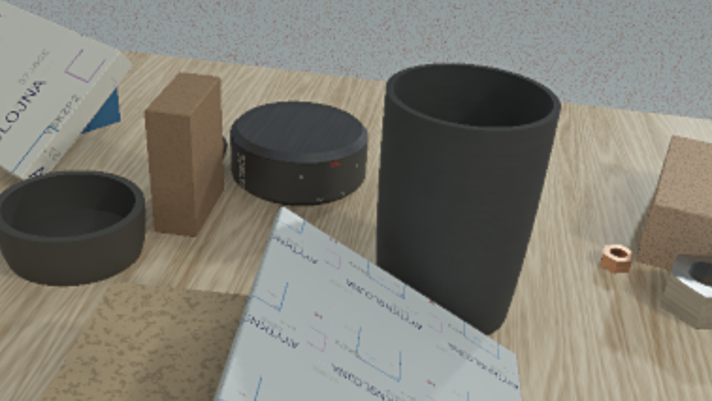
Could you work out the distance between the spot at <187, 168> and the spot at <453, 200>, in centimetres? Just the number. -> 15.7
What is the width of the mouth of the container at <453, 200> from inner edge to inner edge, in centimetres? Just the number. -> 7.0
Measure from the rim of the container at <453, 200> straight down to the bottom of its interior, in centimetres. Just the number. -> 10.6
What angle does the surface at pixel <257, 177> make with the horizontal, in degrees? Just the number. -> 90
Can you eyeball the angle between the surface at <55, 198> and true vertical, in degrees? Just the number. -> 5
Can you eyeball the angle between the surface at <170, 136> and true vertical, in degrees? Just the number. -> 0
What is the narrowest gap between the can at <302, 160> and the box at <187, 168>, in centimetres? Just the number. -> 0.8
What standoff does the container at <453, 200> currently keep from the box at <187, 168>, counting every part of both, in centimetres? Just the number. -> 10.2
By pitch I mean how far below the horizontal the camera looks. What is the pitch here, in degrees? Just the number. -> 29
